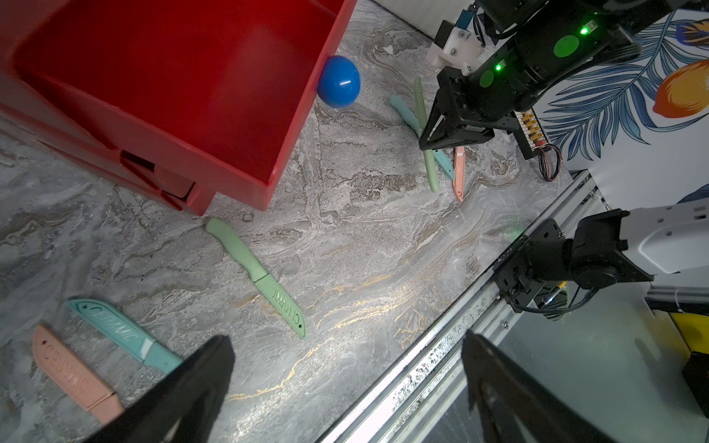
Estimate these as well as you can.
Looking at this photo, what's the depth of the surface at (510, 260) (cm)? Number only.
42.5
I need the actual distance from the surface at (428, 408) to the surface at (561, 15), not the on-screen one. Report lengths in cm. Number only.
42.0
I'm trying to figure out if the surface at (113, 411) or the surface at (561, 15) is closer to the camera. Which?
surface at (561, 15)
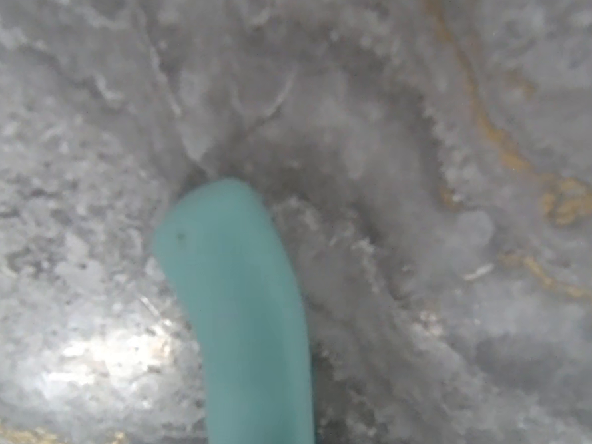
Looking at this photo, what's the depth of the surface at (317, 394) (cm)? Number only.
7.9
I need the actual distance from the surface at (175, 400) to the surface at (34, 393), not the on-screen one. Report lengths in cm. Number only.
2.6
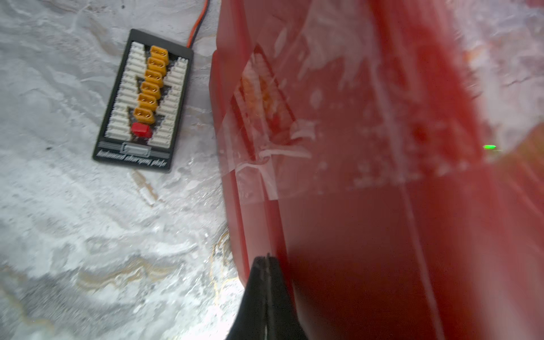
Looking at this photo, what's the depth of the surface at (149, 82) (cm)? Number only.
20.7
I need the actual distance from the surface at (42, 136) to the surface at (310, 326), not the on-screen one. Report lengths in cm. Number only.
26.4
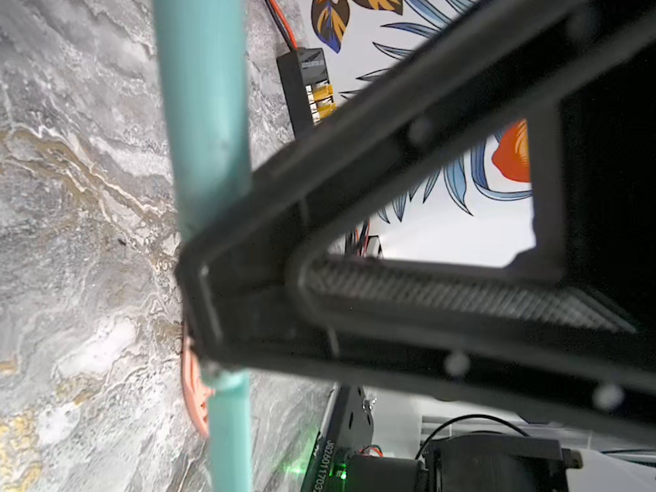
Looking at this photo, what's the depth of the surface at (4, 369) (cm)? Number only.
11.5
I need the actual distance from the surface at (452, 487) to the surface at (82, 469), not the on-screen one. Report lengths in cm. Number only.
22.9
